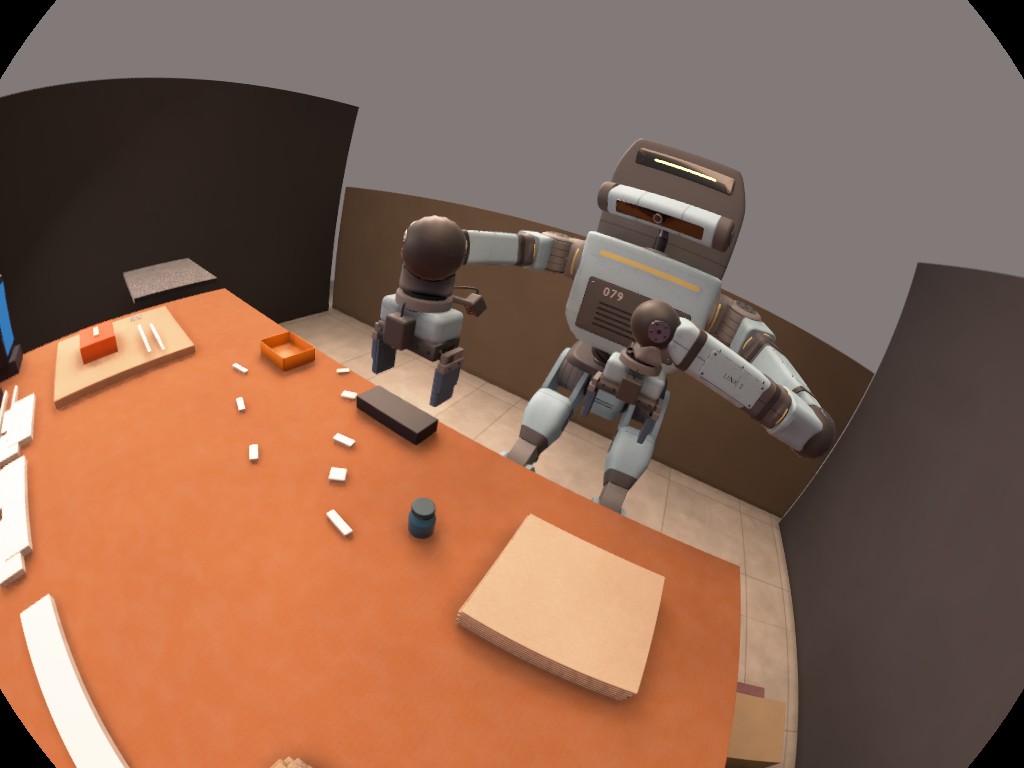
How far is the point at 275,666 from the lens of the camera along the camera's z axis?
0.965ft

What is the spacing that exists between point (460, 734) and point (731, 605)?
571mm

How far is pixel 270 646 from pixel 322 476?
1.164 ft

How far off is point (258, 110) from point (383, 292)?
1864mm

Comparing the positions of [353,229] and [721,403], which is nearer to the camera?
[721,403]

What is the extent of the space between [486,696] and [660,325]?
56.8cm

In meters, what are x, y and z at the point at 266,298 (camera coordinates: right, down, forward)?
(-2.028, -0.706, 2.430)

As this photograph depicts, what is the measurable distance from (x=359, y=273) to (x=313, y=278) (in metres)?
0.441

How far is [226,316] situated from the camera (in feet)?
3.496

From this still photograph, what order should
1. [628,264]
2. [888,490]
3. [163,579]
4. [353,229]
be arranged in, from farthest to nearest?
[353,229], [888,490], [628,264], [163,579]

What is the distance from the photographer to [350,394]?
865 mm

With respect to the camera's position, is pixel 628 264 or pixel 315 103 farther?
pixel 315 103

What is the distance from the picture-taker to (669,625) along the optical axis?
497 mm

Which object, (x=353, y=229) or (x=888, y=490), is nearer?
(x=888, y=490)

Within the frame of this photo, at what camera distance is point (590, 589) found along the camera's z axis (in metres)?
0.500

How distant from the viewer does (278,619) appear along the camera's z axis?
0.355 metres

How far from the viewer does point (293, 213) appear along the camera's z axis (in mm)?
2299

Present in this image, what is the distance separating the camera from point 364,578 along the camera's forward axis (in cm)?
46.9

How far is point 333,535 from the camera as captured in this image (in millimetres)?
518

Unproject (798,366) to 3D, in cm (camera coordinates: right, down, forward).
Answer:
(169.7, -10.4, 165.5)

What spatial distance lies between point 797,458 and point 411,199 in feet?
10.871

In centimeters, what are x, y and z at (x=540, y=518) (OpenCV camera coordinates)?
(5.7, 26.9, 68.2)

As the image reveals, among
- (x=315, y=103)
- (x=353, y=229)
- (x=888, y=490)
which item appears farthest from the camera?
(x=353, y=229)
